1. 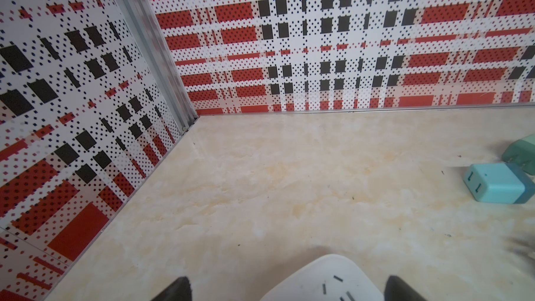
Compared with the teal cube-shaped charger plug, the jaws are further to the left in the image.
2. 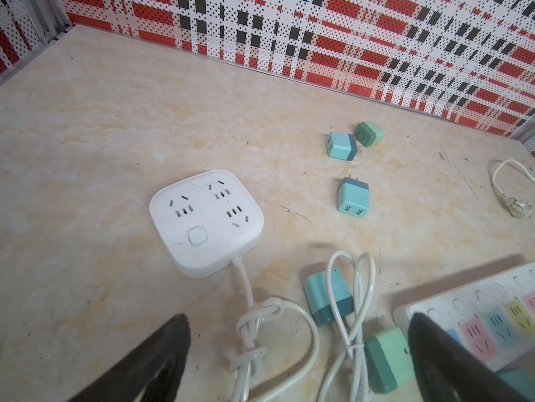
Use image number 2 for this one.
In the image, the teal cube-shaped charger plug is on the right.
